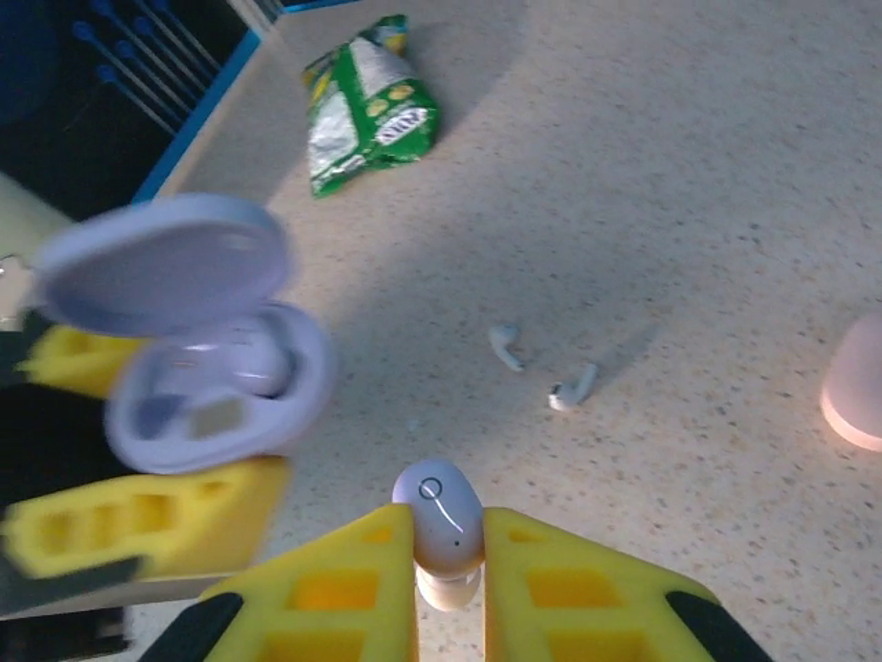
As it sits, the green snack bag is 0.050 m tall.
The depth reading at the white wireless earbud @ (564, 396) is 0.279 m.
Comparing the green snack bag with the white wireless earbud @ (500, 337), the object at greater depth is the green snack bag.
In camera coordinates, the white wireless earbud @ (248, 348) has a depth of 0.133 m.
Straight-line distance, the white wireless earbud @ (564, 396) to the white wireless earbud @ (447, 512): 0.198 m.
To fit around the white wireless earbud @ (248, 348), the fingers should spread 0.014 m.
